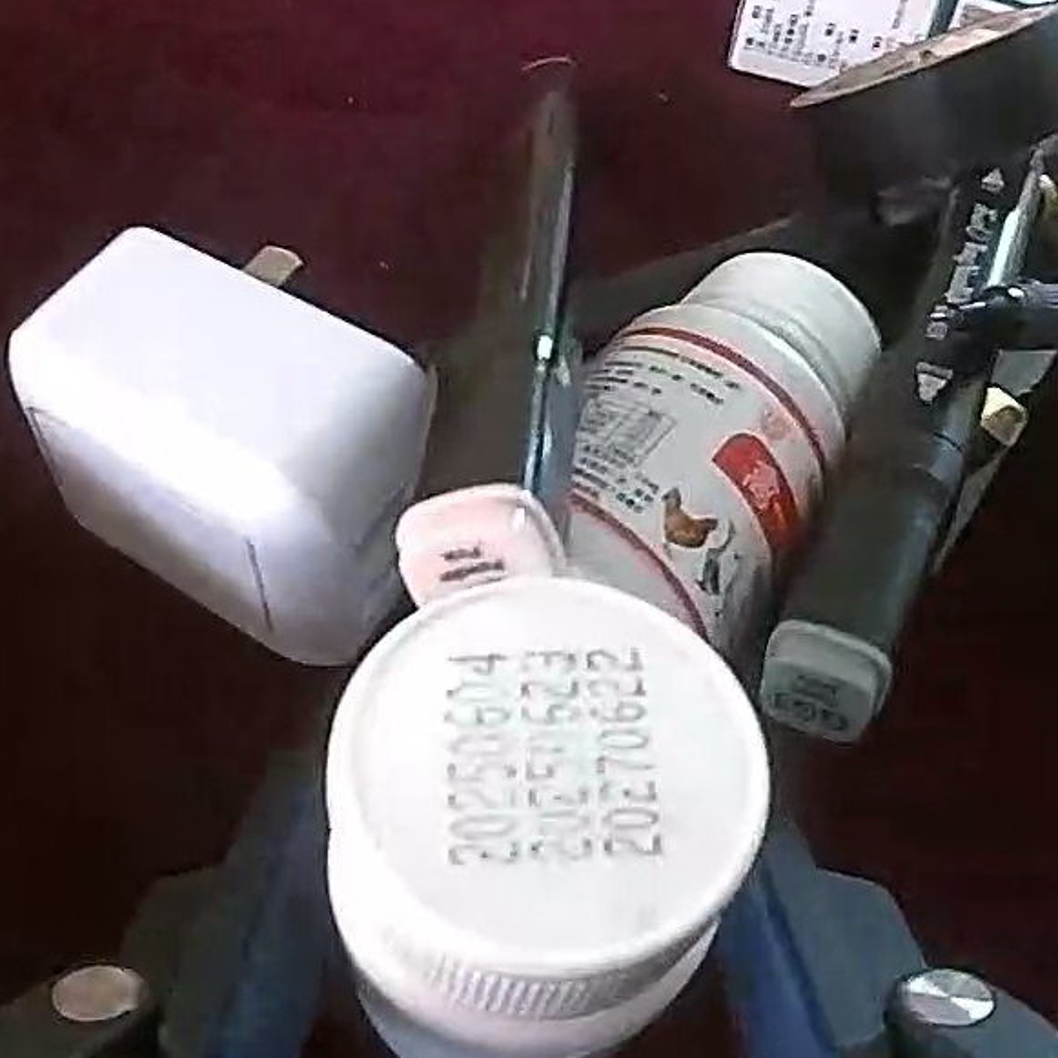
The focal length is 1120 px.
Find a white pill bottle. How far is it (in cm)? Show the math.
Location: (547, 838)
Opposite edges: (330, 731), (714, 935)
Size in pixels = √((714 - 330)² + (935 - 731)²) = 435 px
True size ≈ 3.0 cm
Depth = focal length × true size / size in pixels = 1120 × 3.0 / 435 = 7.7 cm
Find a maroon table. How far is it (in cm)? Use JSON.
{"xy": [97, 110], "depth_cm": 20.4}
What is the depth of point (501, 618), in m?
0.081
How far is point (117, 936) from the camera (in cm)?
11.3
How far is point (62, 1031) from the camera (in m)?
0.067
